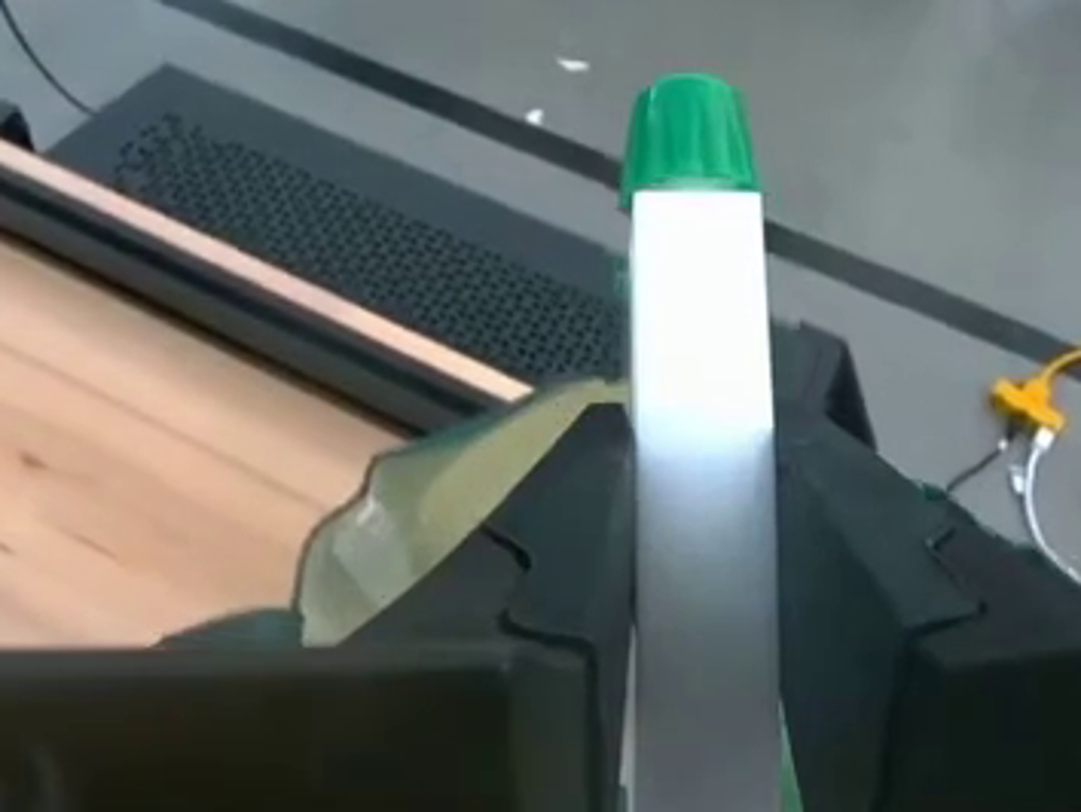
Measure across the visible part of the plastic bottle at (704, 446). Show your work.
Real span: about 1.3 cm
Opposite edges: (637, 448), (771, 446)
Apparent span = sqrt((771 - 637)^2 + (448 - 446)^2) = 134 px
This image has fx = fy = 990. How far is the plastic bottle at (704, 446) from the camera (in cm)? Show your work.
Depth = focal length * real span / apparent span = 990 * 1.3 / 134 = 9.6 cm
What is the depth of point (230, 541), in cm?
30.6
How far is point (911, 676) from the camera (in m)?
0.062
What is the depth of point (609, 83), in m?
1.889
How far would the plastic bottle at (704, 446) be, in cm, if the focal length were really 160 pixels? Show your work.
Depth = focal length * real span / apparent span = 160 * 1.3 / 134 = 1.6 cm
